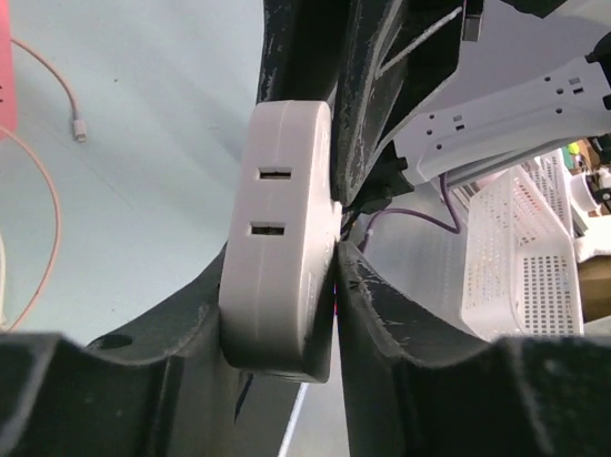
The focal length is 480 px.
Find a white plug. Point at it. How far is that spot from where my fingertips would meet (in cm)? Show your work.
Where the fingertips would meet: at (291, 252), depth ≈ 14.9 cm
White plug: at (274, 296), depth ≈ 10.0 cm
Ahead = object depth − fingertip depth = 10.0 − 14.9 = -4.9 cm
Right of the fingertips ≈ -0.3 cm
Down from the fingertips ≈ 0.3 cm
Total distance = √(ahead² + right² + down²) = √((-4.9)² + (-0.3)² + 0.3²) = 4.9 cm
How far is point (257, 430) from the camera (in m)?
0.435
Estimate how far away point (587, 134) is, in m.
0.429
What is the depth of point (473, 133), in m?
0.457
